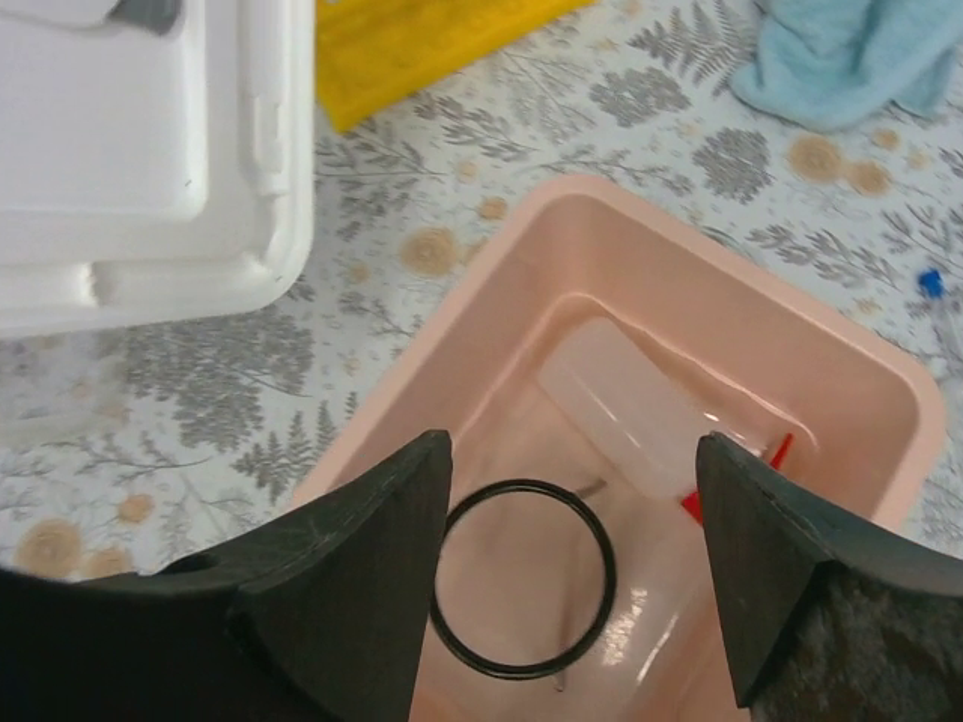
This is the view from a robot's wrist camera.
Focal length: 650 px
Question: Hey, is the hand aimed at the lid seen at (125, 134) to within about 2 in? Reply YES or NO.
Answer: NO

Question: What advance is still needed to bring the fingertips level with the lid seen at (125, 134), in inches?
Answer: 4.6 in

